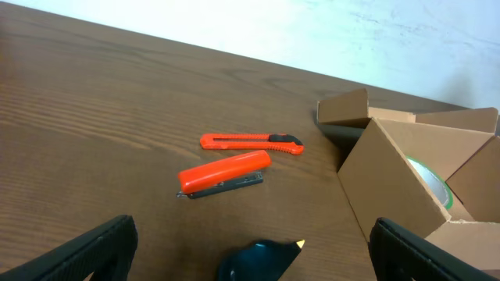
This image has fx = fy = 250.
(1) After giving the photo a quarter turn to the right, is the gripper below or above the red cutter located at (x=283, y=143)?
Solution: above
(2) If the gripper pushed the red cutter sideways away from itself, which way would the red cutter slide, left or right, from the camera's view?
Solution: right
